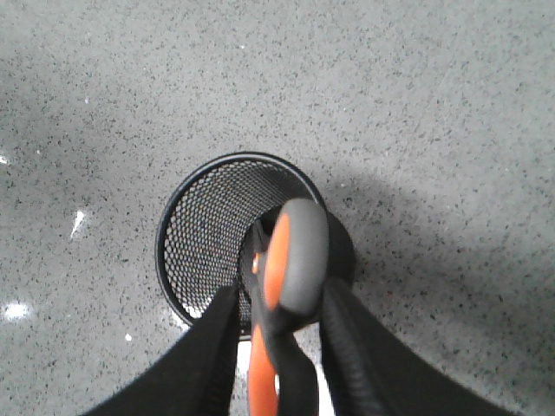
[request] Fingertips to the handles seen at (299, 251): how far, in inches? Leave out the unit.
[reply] 1.0
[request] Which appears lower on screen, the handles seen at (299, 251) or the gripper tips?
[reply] the gripper tips
